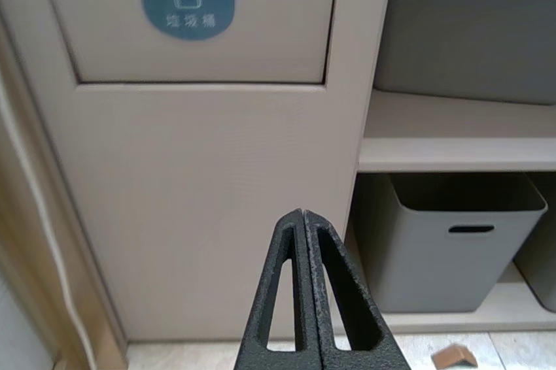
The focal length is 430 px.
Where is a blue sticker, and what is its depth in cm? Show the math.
Position in the image: (191, 20)
Edges: (149, 20), (231, 20)
Span in the image = 231 - 149 = 82 px
Physical span ≈ 9.0 cm
Distance = focal length * physical span / span in the image = 430 * 9.0 / 82 = 47.2 cm
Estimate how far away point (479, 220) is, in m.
0.716
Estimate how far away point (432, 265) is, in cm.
79.3
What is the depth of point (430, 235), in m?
0.736
